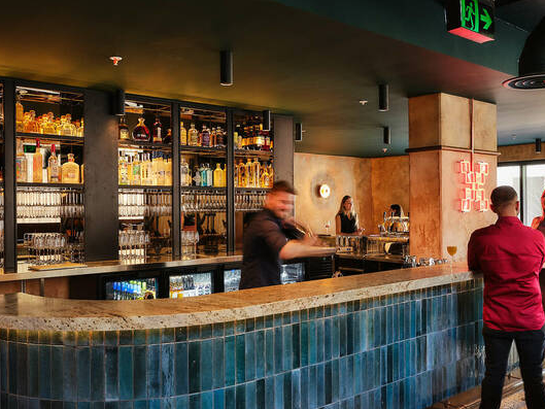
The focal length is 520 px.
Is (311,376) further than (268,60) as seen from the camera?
No

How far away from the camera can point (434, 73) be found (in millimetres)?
4946

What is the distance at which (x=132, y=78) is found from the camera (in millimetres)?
5111

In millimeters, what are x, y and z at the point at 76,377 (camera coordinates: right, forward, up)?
(-883, 2342, -781)

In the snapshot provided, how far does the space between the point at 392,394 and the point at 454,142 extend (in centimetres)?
343

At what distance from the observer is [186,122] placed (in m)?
6.83

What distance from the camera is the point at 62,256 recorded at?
210 inches

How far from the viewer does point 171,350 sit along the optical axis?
2.42 m

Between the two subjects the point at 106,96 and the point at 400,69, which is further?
the point at 106,96

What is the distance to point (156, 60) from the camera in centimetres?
447

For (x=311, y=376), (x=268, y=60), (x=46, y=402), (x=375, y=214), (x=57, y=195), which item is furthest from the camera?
(x=375, y=214)

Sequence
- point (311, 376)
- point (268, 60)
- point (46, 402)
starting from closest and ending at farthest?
point (46, 402) < point (311, 376) < point (268, 60)

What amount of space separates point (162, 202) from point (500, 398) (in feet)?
13.3

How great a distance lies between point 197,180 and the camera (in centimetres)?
641

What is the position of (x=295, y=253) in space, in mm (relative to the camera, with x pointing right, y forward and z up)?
(141, 3246, -308)

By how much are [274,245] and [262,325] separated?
788 mm

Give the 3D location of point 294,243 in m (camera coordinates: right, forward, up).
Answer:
(0.14, 3.28, -0.25)

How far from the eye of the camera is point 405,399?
11.4ft

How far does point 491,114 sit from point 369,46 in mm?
3094

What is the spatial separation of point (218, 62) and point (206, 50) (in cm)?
34

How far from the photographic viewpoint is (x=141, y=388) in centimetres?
237

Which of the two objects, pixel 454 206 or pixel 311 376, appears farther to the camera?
pixel 454 206

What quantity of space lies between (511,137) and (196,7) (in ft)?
27.9
